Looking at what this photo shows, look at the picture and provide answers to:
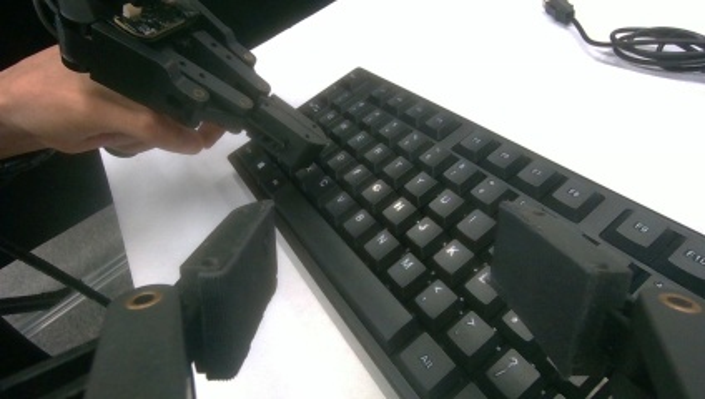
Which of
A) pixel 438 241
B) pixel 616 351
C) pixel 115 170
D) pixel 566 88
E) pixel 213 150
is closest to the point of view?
pixel 616 351

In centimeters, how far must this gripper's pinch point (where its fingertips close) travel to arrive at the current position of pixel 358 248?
7.3

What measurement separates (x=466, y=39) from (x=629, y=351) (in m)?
0.307

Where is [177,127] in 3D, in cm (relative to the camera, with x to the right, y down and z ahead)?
(-9.9, -4.1, 20.4)

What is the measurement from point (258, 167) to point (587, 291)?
212mm

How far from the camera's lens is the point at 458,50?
0.306m

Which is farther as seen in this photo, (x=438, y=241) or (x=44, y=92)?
(x=44, y=92)

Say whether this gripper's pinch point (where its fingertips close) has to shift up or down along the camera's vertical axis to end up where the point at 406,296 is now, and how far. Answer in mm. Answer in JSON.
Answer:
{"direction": "down", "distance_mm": 36}

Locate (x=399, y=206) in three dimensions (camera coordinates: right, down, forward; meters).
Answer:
(0.025, 0.004, 0.186)

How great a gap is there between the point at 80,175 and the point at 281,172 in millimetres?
1211

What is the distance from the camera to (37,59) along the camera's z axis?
204mm

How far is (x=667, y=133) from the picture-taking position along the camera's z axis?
196 millimetres

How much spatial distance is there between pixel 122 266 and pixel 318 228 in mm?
1235

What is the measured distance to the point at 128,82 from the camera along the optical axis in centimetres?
16.8

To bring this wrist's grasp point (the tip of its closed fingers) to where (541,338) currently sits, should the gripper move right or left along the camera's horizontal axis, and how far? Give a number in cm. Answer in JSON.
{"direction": "right", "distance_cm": 3.3}

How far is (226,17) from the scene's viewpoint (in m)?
0.483

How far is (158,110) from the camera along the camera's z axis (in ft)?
0.572

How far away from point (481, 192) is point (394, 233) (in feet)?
0.153

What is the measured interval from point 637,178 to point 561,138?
0.149ft

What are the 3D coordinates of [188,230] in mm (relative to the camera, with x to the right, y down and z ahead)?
(-113, 21, 251)

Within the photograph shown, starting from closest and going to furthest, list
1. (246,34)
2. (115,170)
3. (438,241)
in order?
(438,241) < (115,170) < (246,34)

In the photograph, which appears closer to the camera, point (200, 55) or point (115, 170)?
point (200, 55)

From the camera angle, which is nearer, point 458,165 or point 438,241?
point 438,241

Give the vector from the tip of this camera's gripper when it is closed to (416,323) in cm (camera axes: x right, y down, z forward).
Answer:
(1.8, 4.4, 3.6)

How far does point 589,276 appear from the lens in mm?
65

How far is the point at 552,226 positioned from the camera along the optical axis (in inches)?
3.20

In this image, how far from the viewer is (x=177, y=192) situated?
0.282m
